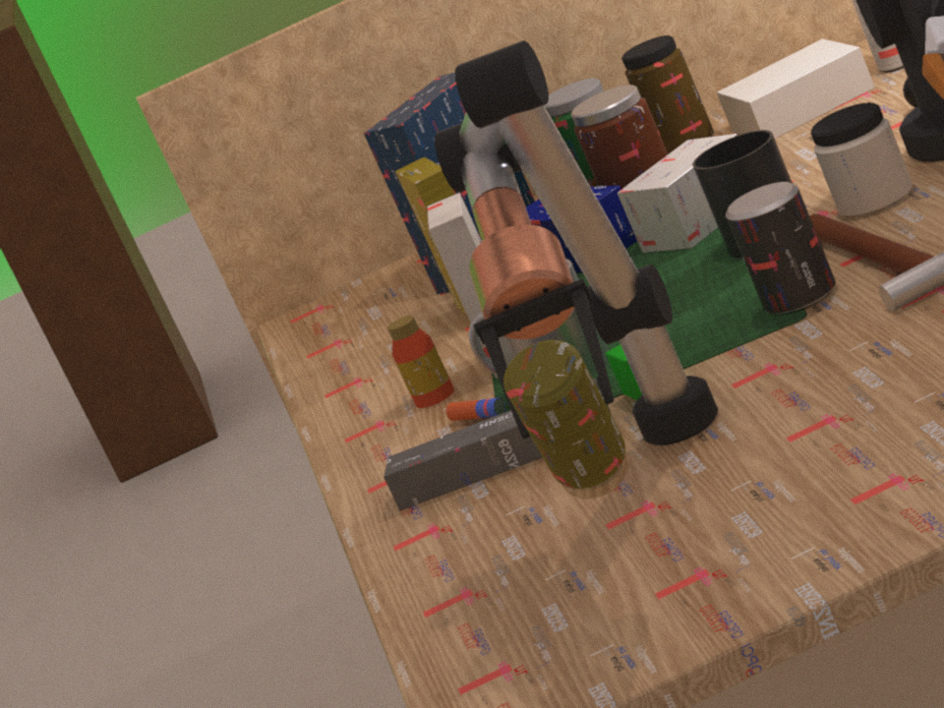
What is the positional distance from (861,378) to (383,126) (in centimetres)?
85.6

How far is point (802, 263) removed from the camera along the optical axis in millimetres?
2411

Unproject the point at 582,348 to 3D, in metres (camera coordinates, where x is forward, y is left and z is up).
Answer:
(2.493, -0.109, 0.005)

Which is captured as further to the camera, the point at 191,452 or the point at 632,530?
the point at 191,452

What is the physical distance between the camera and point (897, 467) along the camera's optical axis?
2.026 meters

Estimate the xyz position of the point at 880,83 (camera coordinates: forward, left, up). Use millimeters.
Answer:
(3014, -485, 321)

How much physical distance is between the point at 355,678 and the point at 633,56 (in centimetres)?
120.4

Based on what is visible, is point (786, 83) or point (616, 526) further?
point (786, 83)

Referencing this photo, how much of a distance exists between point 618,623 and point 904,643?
4.377 feet

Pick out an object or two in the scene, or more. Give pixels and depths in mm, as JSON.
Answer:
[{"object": "box", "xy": [796, 88], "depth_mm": 2979}]

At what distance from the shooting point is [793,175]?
282.9 cm

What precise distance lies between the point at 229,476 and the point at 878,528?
10.125 ft

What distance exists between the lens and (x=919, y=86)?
2.666 metres

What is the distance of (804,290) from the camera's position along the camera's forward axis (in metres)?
2.417

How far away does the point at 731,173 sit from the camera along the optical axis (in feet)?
8.512

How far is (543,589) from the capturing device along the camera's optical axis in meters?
2.094

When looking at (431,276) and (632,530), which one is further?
(431,276)

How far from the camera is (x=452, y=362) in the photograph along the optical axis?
272.6cm
